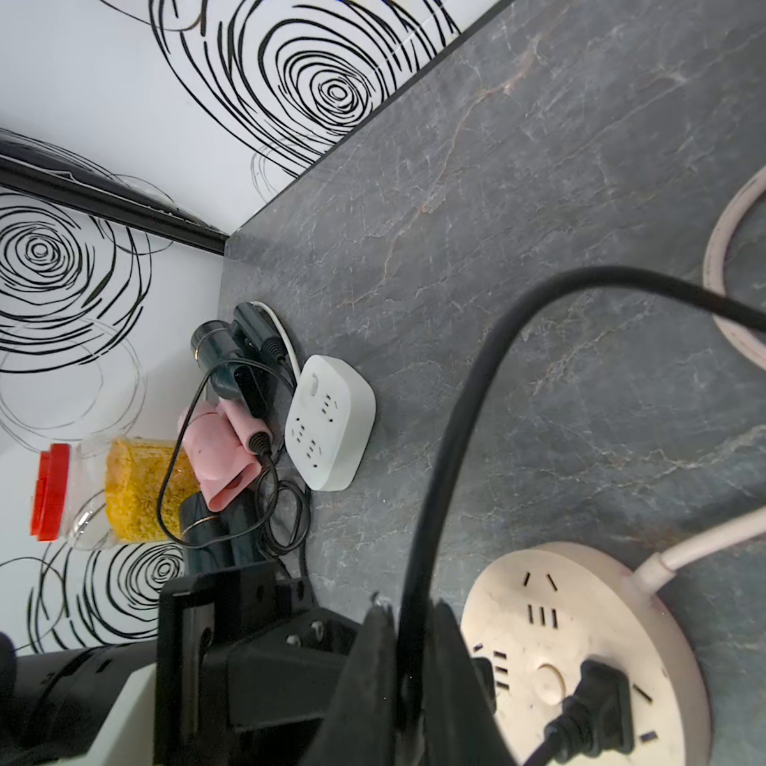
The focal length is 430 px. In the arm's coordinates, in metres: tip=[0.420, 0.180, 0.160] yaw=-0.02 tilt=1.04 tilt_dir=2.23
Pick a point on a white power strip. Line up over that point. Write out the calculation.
White power strip: pixel (329, 420)
Where the gripper would land: (642, 572)
Error right in the image ≈ -0.231 m
Error up in the image ≈ 0.090 m
Image right, in the arm's axes = (cos(yaw), sin(yaw)) = (cos(-0.02), sin(-0.02)) = (1.000, -0.020)
Image up, in the arm's axes = (-sin(yaw), cos(yaw)) = (0.020, 1.000)
Move = error right × image right + error up × image up = -0.231 × (1.000, -0.020) + 0.090 × (0.020, 1.000) = (-0.229, 0.095) m
Target = tip + move = (0.420, 0.180) + (-0.229, 0.095) = (0.191, 0.275) m
Distance to move = √((-0.229)² + 0.095²) = 0.248 m
Lined up before moving (within 0.02 m)? 0.248 ≥ 0.02, so no
